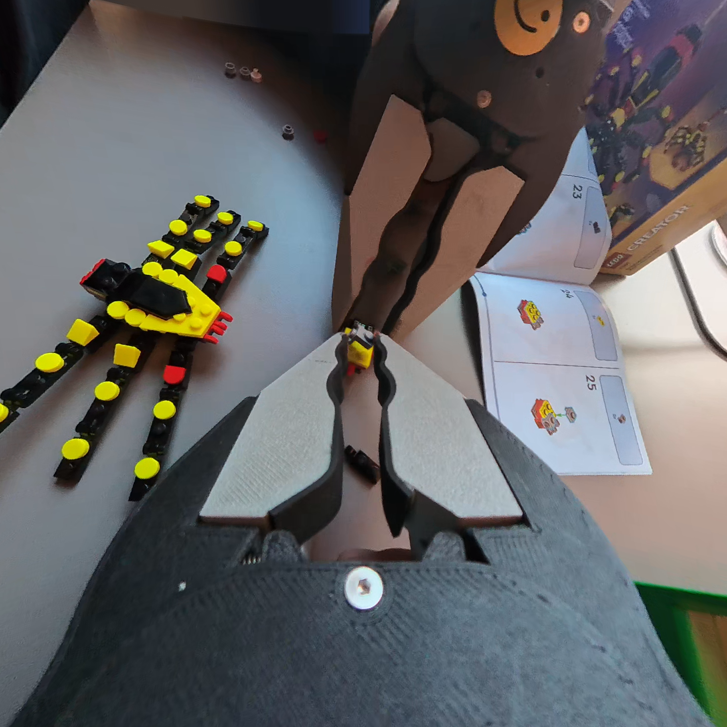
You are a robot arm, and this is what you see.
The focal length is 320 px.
- What depth does the camera see the block at (358, 354) at?
- 156 mm
- Estimate, in the real 3D scene, the distance from the spot at pixel (465, 40) to the block at (358, 354).
- 128 mm
- Checking: how far is the spot at pixel (465, 40) from my camera right now?
- 122 mm
- How far is the spot at pixel (716, 510) from me, looking through this camera?
- 191 mm
- The spot at pixel (235, 322) and the spot at pixel (716, 510): distance?
- 299 mm
- Along the optical axis, what's the offset from the spot at pixel (539, 125) to the spot at pixel (235, 322)?
- 37 mm
- Can you tell how far the spot at pixel (101, 495) is from the camera?
- 128 mm
- Is the spot at pixel (188, 426) more than 400 mm from where the picture was taken?
- no
